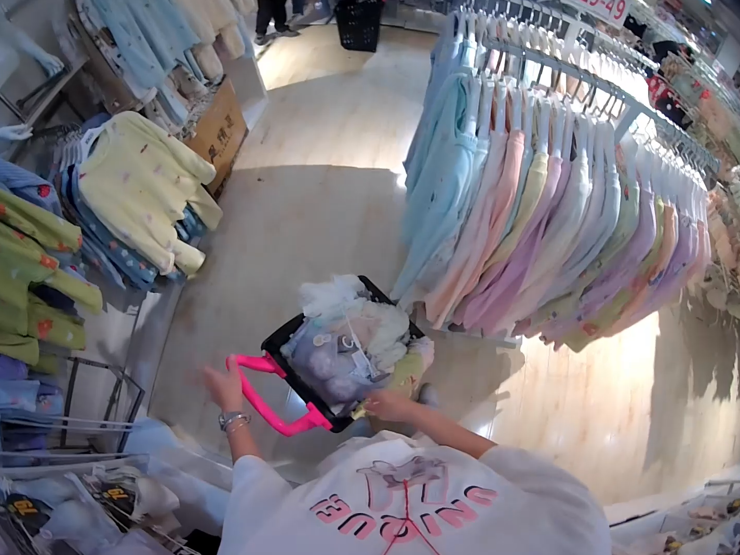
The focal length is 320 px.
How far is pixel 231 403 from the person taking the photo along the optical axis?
0.544 meters

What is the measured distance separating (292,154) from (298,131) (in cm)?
23.4

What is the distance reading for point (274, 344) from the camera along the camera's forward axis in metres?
1.019

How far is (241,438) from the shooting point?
498 millimetres

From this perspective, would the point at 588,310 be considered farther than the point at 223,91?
No

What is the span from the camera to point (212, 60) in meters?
1.273

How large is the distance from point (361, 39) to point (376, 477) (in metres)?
2.978

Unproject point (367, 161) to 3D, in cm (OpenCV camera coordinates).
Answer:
(-0.2, -72.6, 190.6)

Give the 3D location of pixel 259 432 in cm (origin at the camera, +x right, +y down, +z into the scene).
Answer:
(-51.6, 74.5, 134.0)

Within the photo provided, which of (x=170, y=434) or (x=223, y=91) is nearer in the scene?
(x=170, y=434)

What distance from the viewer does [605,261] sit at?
62.8 cm

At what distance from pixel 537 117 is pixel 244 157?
181.7 cm

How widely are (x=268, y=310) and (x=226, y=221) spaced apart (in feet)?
1.933

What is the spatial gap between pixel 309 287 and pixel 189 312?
2.925 feet

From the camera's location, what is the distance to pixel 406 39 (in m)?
2.324

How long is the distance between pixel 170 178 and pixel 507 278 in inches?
53.34

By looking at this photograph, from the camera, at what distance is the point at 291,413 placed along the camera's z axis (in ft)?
5.157

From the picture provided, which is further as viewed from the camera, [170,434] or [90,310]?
[170,434]

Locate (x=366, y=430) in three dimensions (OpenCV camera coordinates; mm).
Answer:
(-7, 731, 1412)

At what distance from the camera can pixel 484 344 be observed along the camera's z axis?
4.892ft

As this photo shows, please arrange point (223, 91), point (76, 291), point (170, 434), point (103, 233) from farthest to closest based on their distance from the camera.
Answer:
1. point (223, 91)
2. point (170, 434)
3. point (103, 233)
4. point (76, 291)

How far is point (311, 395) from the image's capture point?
1002 millimetres

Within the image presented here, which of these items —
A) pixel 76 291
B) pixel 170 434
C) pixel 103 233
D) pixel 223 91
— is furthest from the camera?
pixel 223 91
